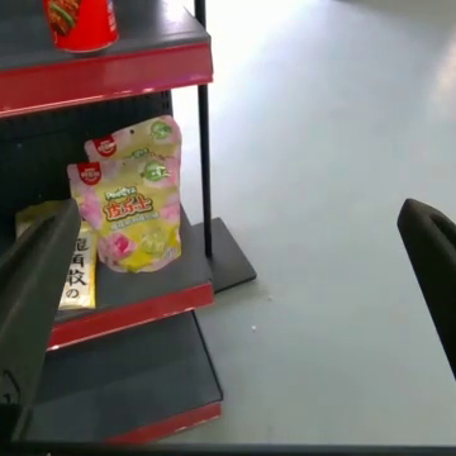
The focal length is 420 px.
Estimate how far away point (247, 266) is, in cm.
133.9
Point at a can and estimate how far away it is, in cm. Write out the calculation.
Location: (93, 20)
Edge pixels: (50, 25), (115, 25)
Size in pixels = 115 - 50 = 65 px
True size ≈ 6.1 cm
Distance = focal length × true size / size in pixels = 420 × 6.1 / 65 = 39.4 cm
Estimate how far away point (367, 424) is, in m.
1.04
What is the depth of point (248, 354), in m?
1.15
